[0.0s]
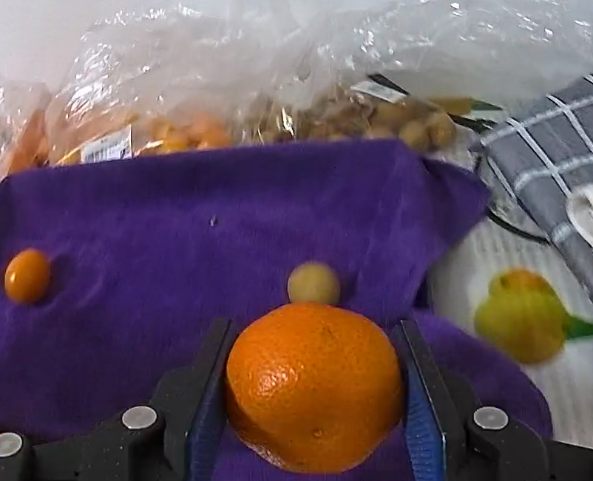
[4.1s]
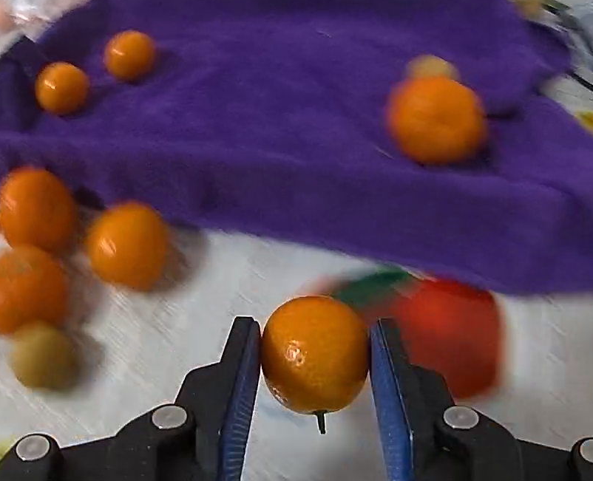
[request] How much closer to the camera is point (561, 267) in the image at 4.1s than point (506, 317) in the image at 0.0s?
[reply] 5.9 cm.
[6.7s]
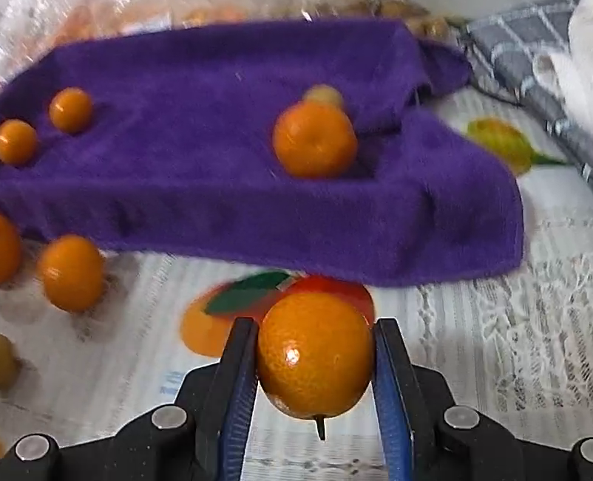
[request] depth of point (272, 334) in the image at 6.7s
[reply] ~11.0 cm.
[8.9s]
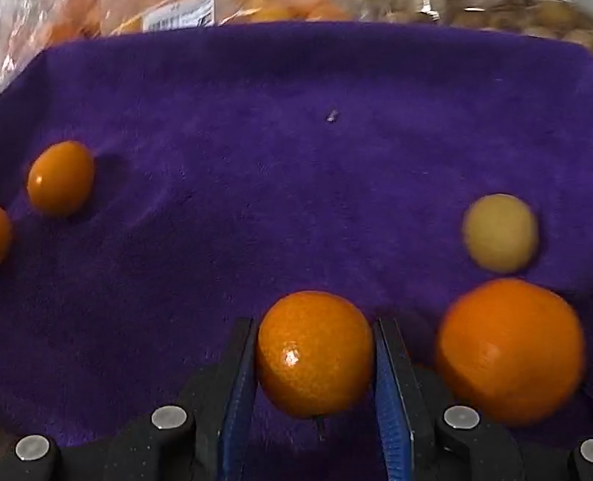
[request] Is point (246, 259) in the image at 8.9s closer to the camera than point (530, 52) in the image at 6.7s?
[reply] Yes.
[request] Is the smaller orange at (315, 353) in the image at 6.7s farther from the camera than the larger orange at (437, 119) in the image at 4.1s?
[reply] No.
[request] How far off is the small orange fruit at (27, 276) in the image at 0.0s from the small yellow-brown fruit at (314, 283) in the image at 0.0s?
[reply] ~18.3 cm.
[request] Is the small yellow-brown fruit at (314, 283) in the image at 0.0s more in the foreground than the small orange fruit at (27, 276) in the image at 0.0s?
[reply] Yes.
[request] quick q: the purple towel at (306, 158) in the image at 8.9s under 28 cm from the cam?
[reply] Yes.
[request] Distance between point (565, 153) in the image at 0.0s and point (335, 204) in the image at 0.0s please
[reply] ~15.0 cm.
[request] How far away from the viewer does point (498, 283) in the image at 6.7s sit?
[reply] ~19.0 cm.
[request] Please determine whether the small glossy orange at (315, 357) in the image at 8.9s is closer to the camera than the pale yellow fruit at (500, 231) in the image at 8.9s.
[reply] Yes.
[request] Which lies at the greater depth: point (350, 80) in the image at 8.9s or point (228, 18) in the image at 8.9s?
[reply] Point (228, 18) in the image at 8.9s.
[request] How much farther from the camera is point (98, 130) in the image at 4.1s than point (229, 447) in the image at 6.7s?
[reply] 16.4 cm.
